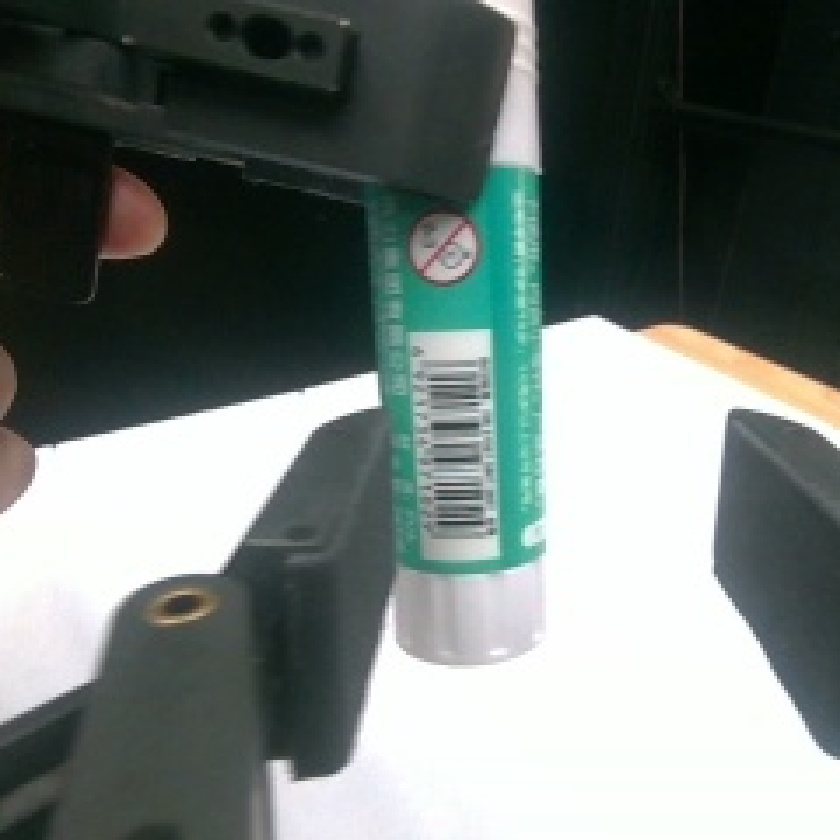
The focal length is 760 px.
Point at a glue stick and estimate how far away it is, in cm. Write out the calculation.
Pixel: (453, 253)
Edge pixels: (374, 334), (539, 331)
Apparent size = sqrt((539 - 374)^2 + (334 - 331)^2) = 165 px
Real size ≈ 1.9 cm
Depth = focal length * real size / apparent size = 760 * 1.9 / 165 = 8.8 cm
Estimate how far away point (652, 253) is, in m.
1.447
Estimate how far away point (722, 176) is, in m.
1.343
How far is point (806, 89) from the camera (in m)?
1.277
